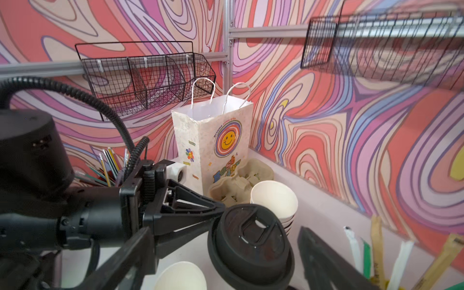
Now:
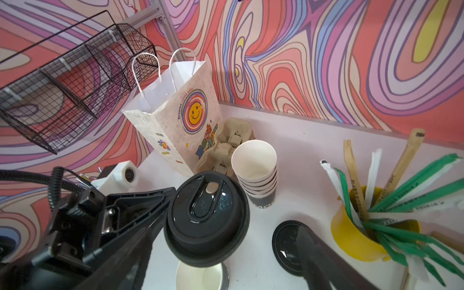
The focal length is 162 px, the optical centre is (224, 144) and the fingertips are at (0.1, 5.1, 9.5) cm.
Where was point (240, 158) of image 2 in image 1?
[259, 193]
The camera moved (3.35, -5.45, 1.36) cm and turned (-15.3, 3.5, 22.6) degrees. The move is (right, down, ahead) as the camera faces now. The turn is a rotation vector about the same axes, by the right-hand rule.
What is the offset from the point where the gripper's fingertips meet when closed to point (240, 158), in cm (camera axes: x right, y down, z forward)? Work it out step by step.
In image 1: (259, 193)
Lens distortion: small, but non-square pixels can throw off triangulation
Estimated depth: about 35.9 cm
Right of the camera: about 3.6 cm
Down from the camera: about 2.8 cm
From the fingertips = (right, down, depth) - fingertips = (3.6, 2.8, 35.9) - (0.1, 5.1, 9.5) = (3.5, -2.3, 26.4) cm
Between the fingers? no
